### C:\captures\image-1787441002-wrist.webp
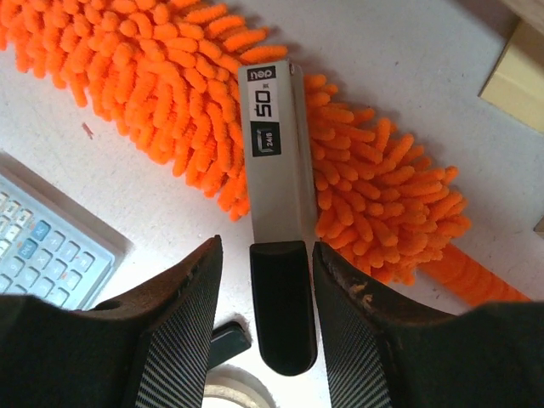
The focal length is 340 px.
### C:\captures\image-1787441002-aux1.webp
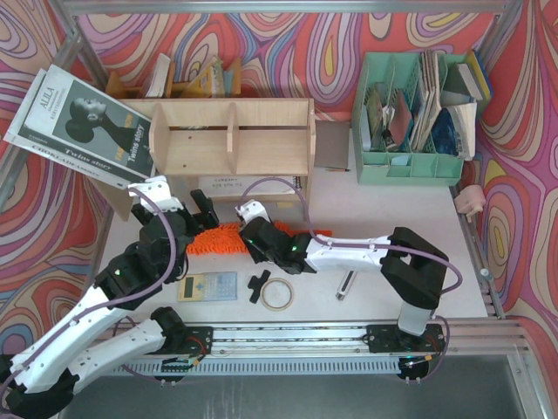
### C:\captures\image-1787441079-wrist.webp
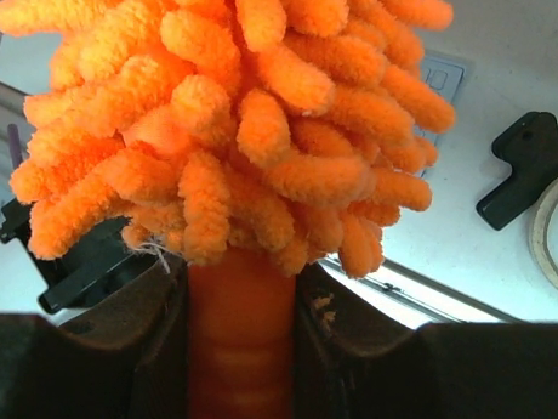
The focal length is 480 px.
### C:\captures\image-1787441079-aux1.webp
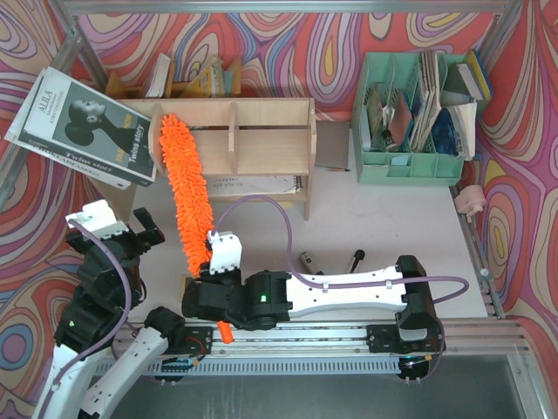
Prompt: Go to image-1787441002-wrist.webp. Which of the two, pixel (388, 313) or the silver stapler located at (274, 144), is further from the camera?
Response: The silver stapler located at (274, 144) is farther.

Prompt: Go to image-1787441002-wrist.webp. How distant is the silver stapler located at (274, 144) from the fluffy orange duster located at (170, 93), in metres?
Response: Looks like 0.074 metres.

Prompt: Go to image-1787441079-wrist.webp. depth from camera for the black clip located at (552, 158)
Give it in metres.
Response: 0.297 metres from the camera.

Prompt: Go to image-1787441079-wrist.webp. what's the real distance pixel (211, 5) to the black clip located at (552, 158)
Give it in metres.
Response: Around 0.281 metres.

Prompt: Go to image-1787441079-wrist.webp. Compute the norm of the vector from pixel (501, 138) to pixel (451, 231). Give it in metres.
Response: About 0.066 metres, straight-line.

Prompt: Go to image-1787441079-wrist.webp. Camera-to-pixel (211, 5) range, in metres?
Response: 0.078 metres from the camera.

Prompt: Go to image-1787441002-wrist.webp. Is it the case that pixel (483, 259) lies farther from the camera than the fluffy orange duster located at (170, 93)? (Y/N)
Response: Y

